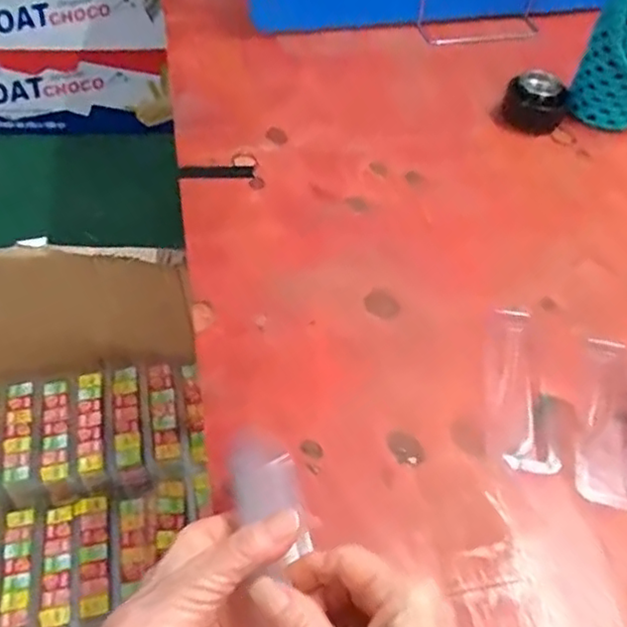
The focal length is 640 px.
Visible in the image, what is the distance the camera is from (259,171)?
0.604 m

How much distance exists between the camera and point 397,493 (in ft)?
1.322

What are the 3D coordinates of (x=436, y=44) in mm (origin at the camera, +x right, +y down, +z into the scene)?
(153, -337, 801)

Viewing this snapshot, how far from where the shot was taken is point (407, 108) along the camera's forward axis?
2.336ft

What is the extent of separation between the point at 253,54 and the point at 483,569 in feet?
1.939

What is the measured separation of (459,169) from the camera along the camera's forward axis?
2.063 ft

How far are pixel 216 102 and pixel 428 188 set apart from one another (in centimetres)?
23.0

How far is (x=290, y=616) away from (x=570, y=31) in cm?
80.5

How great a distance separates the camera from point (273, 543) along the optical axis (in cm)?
29.9

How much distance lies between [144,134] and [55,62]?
474 millimetres

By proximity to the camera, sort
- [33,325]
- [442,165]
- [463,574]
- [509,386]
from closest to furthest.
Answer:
[463,574]
[509,386]
[442,165]
[33,325]

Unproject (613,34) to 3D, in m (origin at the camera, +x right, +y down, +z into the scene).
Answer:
(0.290, -0.270, 0.618)

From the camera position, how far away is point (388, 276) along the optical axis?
0.522 metres

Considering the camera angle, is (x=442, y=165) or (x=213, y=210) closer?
(x=213, y=210)

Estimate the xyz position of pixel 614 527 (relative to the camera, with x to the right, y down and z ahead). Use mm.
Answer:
(184, 131, 391)

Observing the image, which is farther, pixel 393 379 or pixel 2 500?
pixel 2 500

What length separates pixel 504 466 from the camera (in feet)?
1.367

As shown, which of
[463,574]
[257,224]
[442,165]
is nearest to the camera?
[463,574]

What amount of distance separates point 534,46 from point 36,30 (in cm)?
144.7

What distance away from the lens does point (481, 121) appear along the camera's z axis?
27.35 inches

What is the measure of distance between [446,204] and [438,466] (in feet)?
0.882

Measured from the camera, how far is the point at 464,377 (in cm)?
45.7

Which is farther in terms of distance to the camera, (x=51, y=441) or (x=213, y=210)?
(x=51, y=441)
